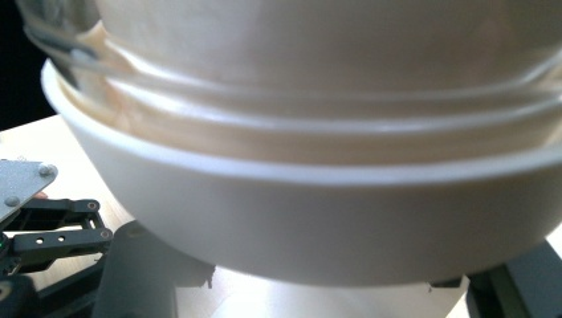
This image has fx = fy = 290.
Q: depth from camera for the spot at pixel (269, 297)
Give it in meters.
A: 0.20 m from the camera.
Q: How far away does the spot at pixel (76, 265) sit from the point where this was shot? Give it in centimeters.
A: The depth is 21 cm.
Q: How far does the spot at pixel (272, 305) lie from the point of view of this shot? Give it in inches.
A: Looks like 8 in.
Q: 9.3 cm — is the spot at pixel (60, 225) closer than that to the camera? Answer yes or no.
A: no
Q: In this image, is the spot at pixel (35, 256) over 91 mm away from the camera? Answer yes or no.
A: yes
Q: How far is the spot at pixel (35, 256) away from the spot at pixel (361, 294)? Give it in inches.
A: I get 8 in.
